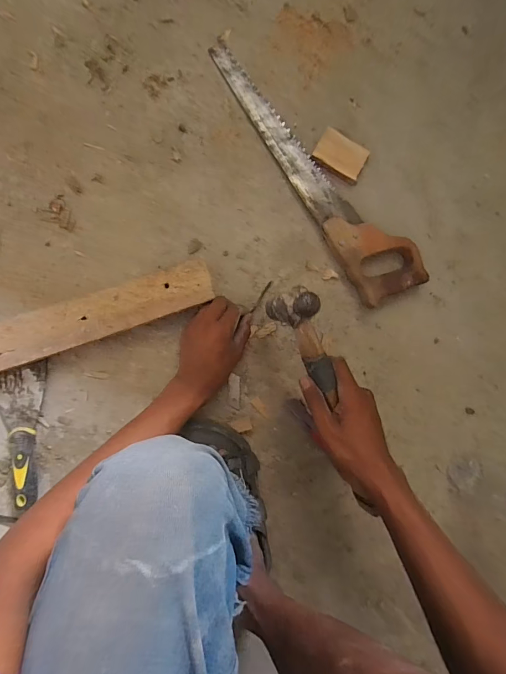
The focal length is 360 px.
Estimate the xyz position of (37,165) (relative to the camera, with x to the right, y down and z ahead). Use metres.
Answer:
(-0.289, -0.230, 0.483)

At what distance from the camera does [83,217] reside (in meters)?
0.49

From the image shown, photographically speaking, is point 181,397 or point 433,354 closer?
point 181,397

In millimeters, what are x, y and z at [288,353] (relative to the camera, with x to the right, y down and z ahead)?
(52, 24, 537)

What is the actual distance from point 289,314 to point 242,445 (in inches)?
8.43

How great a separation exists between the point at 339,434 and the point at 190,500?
205 millimetres

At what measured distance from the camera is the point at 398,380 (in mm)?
569

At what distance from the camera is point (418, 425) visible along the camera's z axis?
0.58 meters

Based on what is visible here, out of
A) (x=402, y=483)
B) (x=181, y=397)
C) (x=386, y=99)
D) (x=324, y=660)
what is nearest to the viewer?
(x=324, y=660)

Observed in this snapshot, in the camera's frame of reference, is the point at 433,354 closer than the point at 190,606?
No

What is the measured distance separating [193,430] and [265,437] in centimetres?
11.2

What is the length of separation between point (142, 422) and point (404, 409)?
1.323 feet

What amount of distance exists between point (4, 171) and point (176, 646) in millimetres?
560

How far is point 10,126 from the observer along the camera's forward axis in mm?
478

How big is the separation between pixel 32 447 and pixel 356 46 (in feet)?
2.43

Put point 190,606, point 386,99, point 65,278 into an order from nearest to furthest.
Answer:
point 190,606
point 65,278
point 386,99

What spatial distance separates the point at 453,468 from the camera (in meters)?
0.58

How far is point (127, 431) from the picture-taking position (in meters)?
0.41

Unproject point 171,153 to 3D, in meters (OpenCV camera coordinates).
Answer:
(-0.114, -0.257, 0.506)

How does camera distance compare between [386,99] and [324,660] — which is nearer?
[324,660]

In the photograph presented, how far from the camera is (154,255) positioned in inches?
19.92

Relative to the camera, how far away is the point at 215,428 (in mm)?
500

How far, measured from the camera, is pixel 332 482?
0.56m
